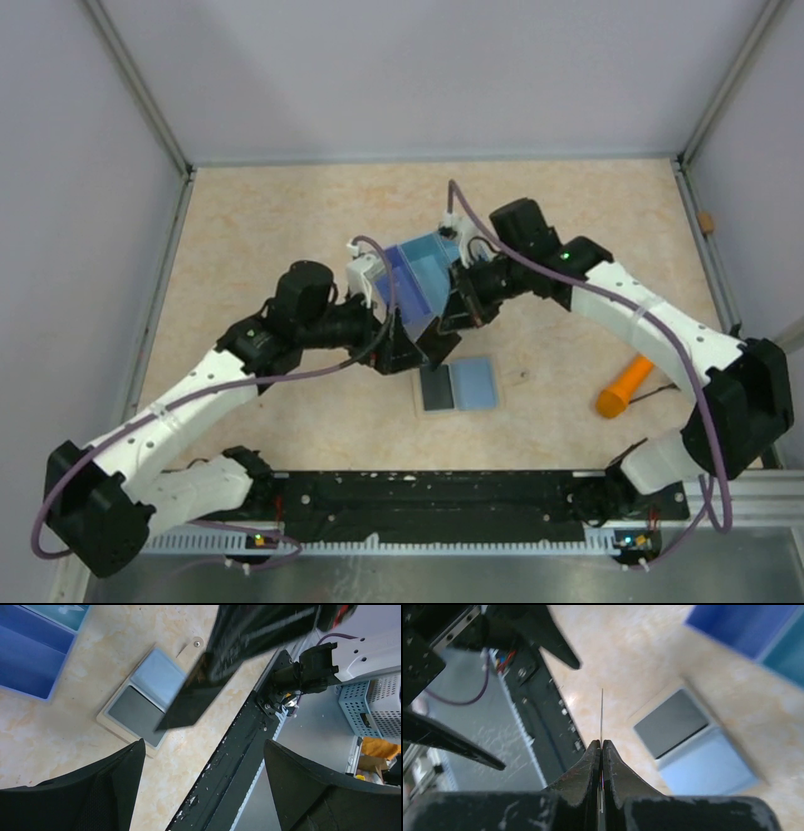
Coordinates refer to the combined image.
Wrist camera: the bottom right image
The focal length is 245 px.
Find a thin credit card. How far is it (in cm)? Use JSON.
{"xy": [601, 715], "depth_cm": 38.1}
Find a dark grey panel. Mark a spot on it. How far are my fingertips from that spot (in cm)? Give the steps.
Where the fingertips would meet: at (602, 745), depth ≈ 14.9 cm
Dark grey panel: at (671, 722), depth ≈ 30.9 cm
Ahead = object depth - fingertip depth = 30.9 - 14.9 = 16.0 cm
Right of the fingertips ≈ 8.3 cm
Down from the fingertips ≈ -0.7 cm
Total distance = √(ahead² + right² + down²) = √(16.0² + 8.3² + (-0.7)²) = 18.0 cm
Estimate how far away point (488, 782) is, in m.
0.57
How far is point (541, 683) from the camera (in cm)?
44.9
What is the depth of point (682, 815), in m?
0.03
